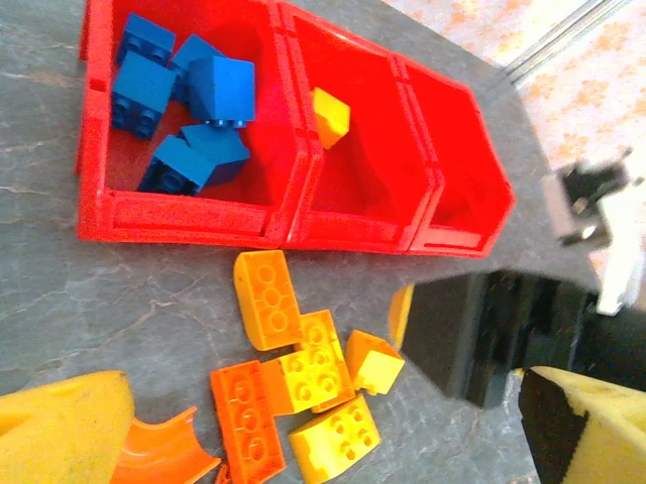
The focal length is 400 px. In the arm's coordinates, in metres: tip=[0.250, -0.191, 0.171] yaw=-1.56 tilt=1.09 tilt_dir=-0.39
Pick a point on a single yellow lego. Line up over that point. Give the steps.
Single yellow lego: pixel (330, 116)
Where the gripper would land: (159, 427)
Gap right in the picture ≈ 0.094 m
Gap up in the picture ≈ 0.249 m
Picture right, in the arm's axes = (cos(yaw), sin(yaw)) = (cos(-1.56), sin(-1.56)) = (0.011, -1.000)
Picture up, in the arm's axes = (-sin(yaw), cos(yaw)) = (1.000, 0.011)
Move = gap right · picture right + gap up · picture up = 0.094 · (0.011, -1.000) + 0.249 · (1.000, 0.011) = (0.250, -0.091) m
Goal = tip + move = (0.250, -0.191) + (0.250, -0.091) = (0.500, -0.282) m
Length of the move = √(0.250² + (-0.091)²) = 0.266 m
Lined up before the move (within 0.02 m)? 0.266 ≥ 0.02, so no
